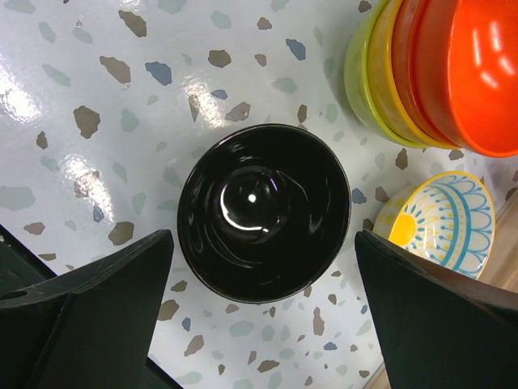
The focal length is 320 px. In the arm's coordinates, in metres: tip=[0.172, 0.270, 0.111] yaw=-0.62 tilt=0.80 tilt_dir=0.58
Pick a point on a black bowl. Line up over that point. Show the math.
Black bowl: pixel (265, 204)
Going straight down, the gripper lands at: (222, 208)
Gap right in the image ≈ 0.032 m
Gap up in the image ≈ 0.001 m
Image right, in the arm's axes = (cos(yaw), sin(yaw)) = (cos(-0.62), sin(-0.62)) = (0.814, -0.581)
Image up, in the arm's axes = (-sin(yaw), cos(yaw)) = (0.581, 0.814)
Move = gap right · image right + gap up · image up = 0.032 · (0.814, -0.581) + 0.001 · (0.581, 0.814) = (0.027, -0.018) m
Goal = tip + move = (0.172, 0.270) + (0.027, -0.018) = (0.199, 0.252) m
Distance to move = √(0.027² + (-0.018)²) = 0.032 m
Lined up to begin with (within 0.02 m)? 0.032 ≥ 0.02, so no
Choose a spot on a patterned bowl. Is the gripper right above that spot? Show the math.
Patterned bowl: pixel (439, 219)
Going straight down, the gripper lands at: (222, 208)
Gap right in the image ≈ 0.212 m
Gap up in the image ≈ -0.025 m
Image right, in the arm's axes = (cos(yaw), sin(yaw)) = (cos(-0.62), sin(-0.62)) = (0.814, -0.581)
Image up, in the arm's axes = (-sin(yaw), cos(yaw)) = (0.581, 0.814)
Move = gap right · image right + gap up · image up = 0.212 · (0.814, -0.581) + (-0.025) · (0.581, 0.814) = (0.158, -0.144) m
Goal = tip + move = (0.172, 0.270) + (0.158, -0.144) = (0.330, 0.126) m
Distance to move = √(0.158² + (-0.144)²) = 0.214 m
Lined up (within 0.02 m)? 0.214 ≥ 0.02, so no
